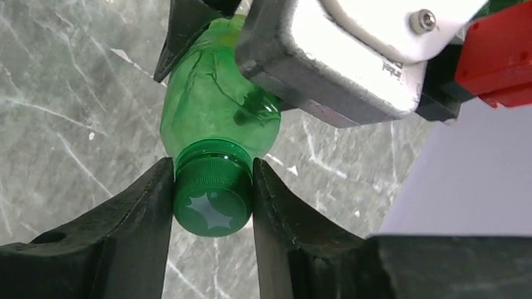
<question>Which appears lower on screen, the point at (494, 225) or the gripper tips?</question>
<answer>The point at (494, 225)</answer>
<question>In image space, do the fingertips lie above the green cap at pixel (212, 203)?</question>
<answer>Yes</answer>
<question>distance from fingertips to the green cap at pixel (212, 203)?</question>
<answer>Around 17 millimetres</answer>
